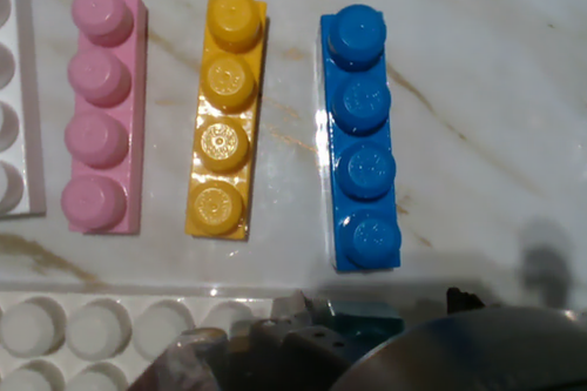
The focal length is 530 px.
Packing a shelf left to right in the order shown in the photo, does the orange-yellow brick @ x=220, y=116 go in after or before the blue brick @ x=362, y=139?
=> before
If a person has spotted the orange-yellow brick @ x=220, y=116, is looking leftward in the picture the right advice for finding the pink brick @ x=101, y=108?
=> yes
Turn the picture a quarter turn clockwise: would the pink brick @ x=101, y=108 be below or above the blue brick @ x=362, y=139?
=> above
